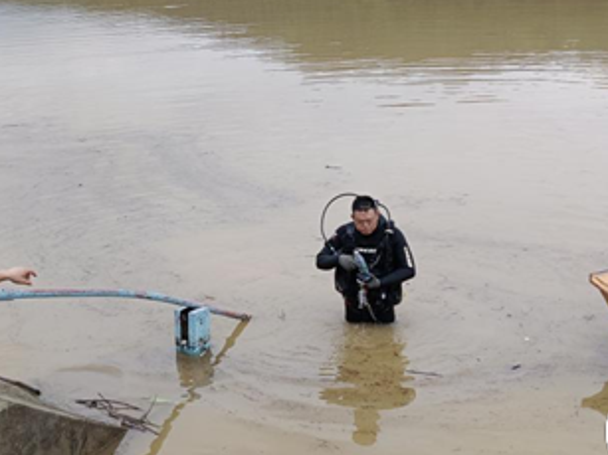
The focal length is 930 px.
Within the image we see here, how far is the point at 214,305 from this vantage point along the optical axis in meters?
8.03

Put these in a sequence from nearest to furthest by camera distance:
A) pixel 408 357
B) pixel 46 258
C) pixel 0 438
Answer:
pixel 0 438 → pixel 408 357 → pixel 46 258

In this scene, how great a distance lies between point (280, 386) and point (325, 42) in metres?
12.9

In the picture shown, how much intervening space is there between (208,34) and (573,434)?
15.4m

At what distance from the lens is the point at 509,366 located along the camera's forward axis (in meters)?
6.96

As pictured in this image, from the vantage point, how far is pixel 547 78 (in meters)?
15.2

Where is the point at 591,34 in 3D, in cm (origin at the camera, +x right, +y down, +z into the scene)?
(536, -362, 1801)

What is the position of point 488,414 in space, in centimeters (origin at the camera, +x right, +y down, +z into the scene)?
(123, 126, 634)

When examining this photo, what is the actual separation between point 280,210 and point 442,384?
3789 millimetres

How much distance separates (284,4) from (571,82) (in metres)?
9.91

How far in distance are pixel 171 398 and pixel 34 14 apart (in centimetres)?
1888

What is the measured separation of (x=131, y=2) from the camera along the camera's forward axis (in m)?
24.4

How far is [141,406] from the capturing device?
6445 millimetres

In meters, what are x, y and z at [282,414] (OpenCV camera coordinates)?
(-0.15, 1.28, 6.37)

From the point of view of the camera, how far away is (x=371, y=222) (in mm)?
6752

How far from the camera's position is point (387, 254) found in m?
6.96

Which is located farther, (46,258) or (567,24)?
(567,24)

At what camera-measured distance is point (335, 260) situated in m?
6.89

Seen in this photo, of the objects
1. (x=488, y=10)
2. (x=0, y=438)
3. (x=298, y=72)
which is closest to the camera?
(x=0, y=438)

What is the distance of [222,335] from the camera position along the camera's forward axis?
752 centimetres

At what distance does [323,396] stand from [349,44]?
12.7 m

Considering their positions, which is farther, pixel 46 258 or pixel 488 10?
pixel 488 10

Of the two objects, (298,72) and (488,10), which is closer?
(298,72)
